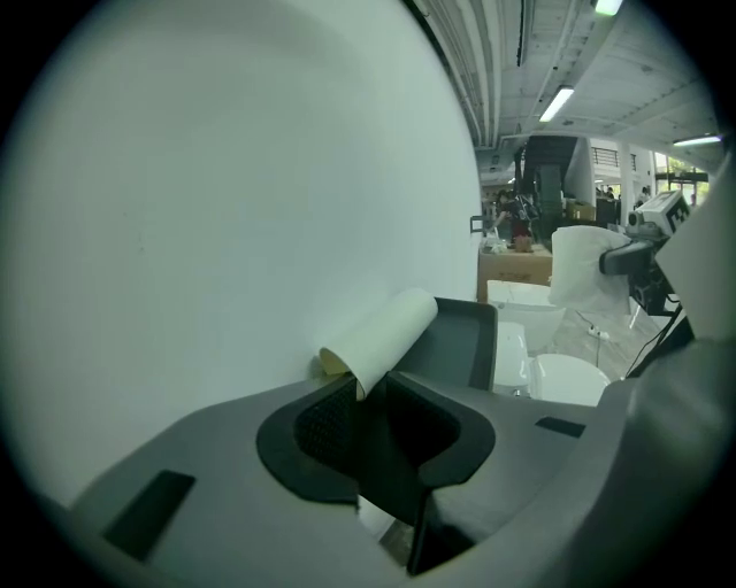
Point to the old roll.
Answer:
(385, 334)

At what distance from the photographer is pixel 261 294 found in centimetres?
6.8

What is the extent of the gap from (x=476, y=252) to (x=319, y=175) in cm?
165.1

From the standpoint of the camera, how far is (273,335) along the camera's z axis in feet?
0.244

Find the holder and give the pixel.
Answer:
(454,343)

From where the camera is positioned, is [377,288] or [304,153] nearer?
[304,153]

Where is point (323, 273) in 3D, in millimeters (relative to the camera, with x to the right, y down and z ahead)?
(-26, -11, 96)

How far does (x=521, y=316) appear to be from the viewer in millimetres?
892

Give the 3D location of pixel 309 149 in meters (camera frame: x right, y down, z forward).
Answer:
(-0.032, -0.077, 0.075)

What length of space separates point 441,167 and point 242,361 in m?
0.416

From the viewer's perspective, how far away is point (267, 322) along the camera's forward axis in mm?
72

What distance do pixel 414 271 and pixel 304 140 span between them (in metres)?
0.169

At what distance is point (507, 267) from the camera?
149.0cm

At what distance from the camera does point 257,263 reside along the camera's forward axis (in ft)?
0.215

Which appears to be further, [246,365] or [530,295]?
[530,295]

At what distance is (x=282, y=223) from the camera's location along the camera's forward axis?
72 mm

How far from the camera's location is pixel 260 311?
0.069m

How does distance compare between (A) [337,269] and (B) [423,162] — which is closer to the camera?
(A) [337,269]

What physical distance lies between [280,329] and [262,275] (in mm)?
27

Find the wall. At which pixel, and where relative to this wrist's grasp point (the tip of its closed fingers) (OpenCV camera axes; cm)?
(229, 207), offset (-6.2, -8.7, -5.7)
